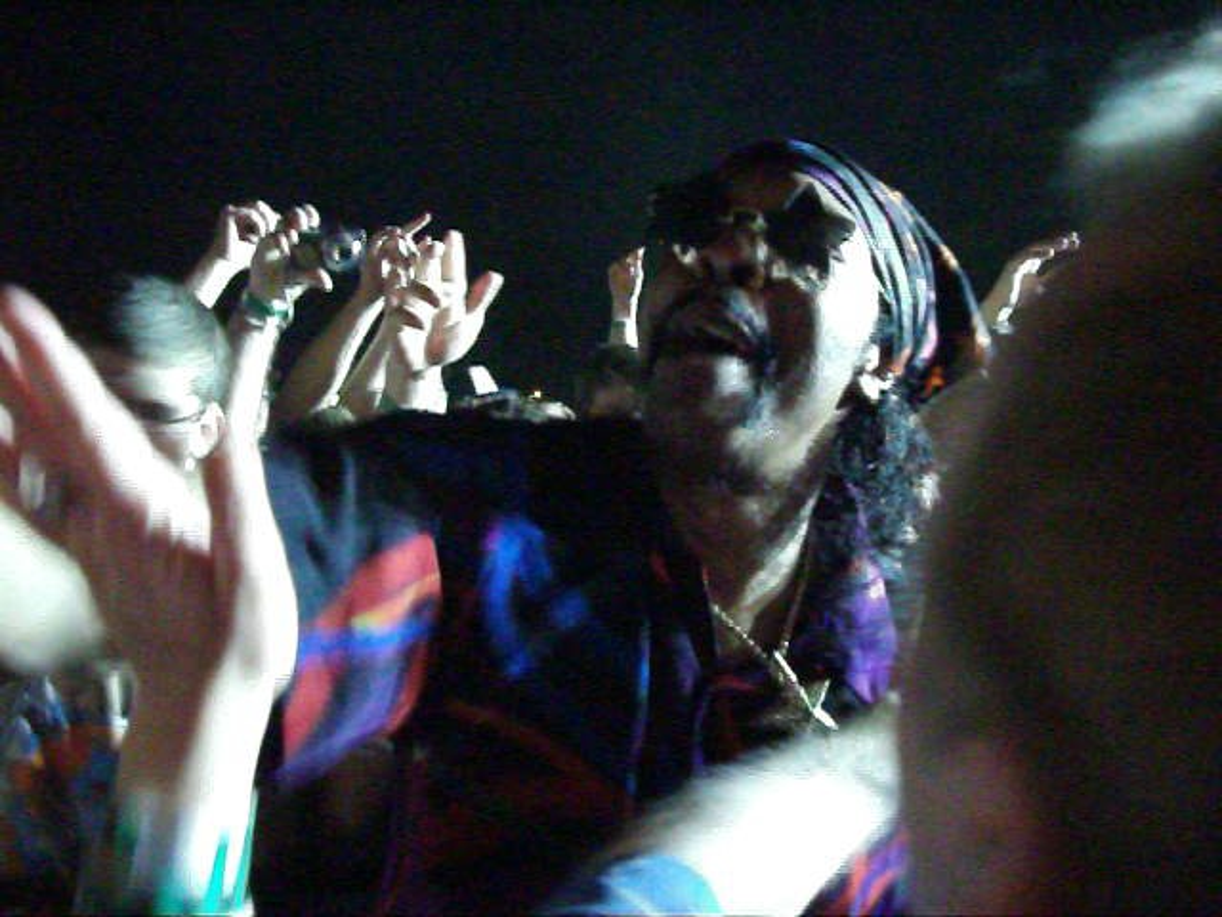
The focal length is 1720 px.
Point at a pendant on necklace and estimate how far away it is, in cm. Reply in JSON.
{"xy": [797, 700], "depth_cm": 115.5}
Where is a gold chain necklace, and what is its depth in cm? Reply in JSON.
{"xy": [778, 661], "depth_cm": 118.5}
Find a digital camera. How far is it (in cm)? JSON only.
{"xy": [329, 249], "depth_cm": 174.0}
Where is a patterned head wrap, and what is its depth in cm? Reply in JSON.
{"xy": [900, 266], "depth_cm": 134.9}
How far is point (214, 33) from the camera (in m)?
1.933
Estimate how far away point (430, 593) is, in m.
1.062
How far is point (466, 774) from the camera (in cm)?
105.2
